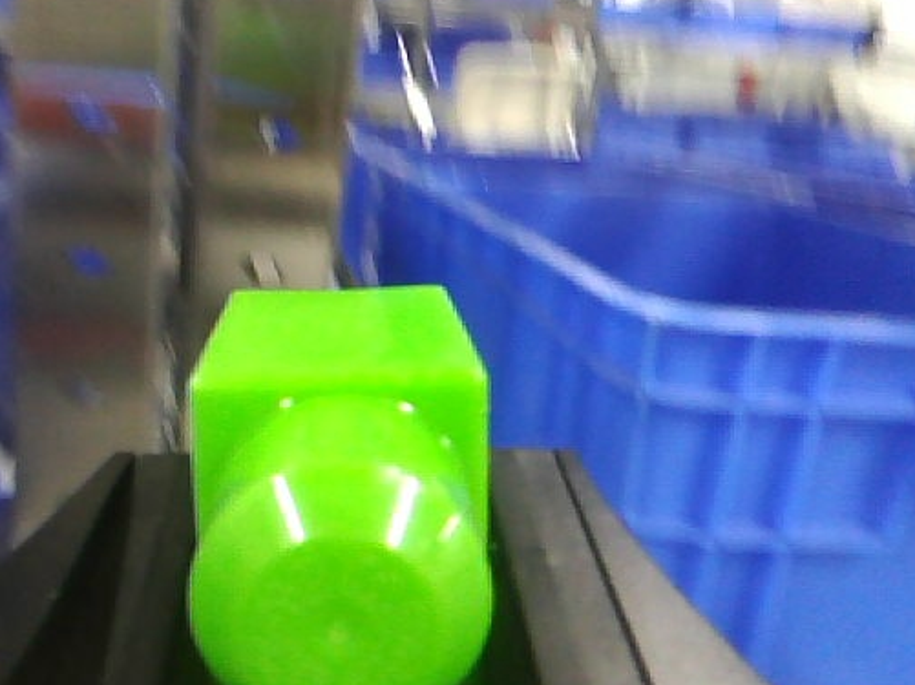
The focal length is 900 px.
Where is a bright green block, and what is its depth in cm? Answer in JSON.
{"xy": [342, 576], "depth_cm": 7.7}
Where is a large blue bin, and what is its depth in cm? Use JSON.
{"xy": [727, 347], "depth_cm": 28.9}
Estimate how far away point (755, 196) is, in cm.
73.9
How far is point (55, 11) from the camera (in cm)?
25.3
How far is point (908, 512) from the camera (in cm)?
31.4
